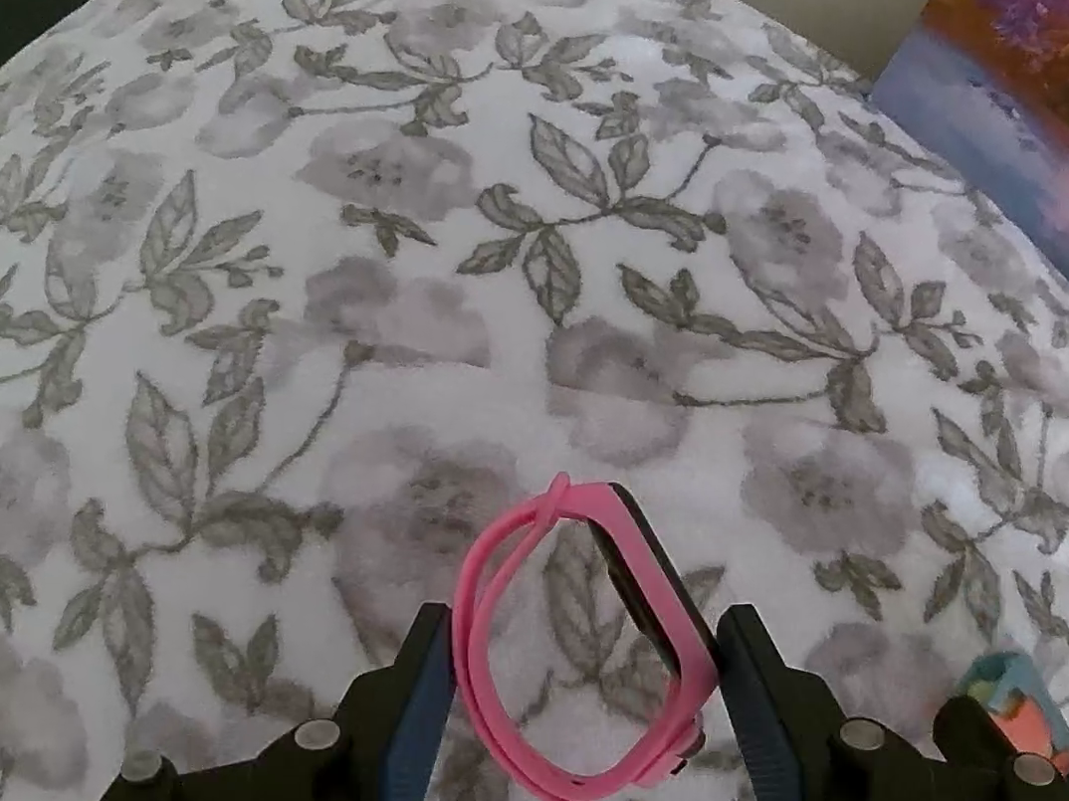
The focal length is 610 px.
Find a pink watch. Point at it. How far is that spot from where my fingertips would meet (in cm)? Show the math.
Where the fingertips would meet: at (581, 622), depth ≈ 13.1 cm
Pink watch: at (643, 576), depth ≈ 12.2 cm
Ahead = object depth - fingertip depth = 12.2 - 13.1 = -0.9 cm
Right of the fingertips ≈ 1.3 cm
Down from the fingertips ≈ -1.2 cm
Total distance = √(ahead² + right² + down²) = √((-0.9)² + 1.3² + (-1.2)²) = 2.0 cm
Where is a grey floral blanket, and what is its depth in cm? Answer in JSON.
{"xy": [394, 208], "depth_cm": 20.9}
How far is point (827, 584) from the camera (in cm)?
19.1
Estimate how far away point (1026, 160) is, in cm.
25.9
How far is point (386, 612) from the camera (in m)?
0.164
